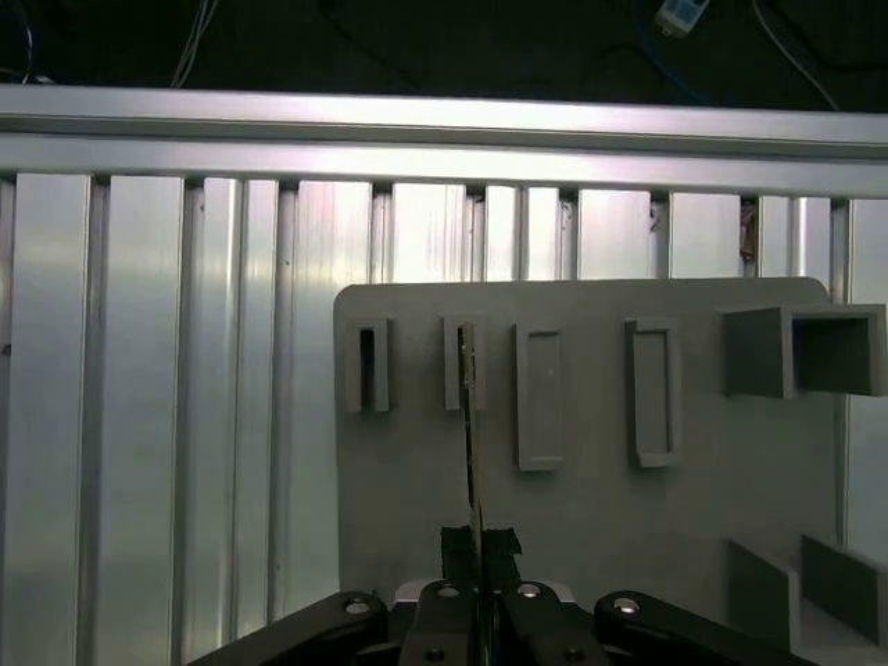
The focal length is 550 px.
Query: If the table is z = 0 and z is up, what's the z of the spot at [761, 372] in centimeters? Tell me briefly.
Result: Its height is 3.3 cm.
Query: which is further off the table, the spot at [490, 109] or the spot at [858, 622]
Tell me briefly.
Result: It's the spot at [858, 622].
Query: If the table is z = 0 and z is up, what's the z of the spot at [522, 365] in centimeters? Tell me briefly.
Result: Its height is 1.8 cm.
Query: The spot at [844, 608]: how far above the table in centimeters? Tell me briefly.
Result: Its height is 3.0 cm.
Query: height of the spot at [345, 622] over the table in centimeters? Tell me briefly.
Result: Its height is 13.3 cm.
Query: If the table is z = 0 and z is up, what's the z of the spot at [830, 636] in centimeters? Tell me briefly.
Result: Its height is 3.7 cm.
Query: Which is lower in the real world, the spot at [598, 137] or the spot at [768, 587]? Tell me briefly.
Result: The spot at [598, 137] is lower.
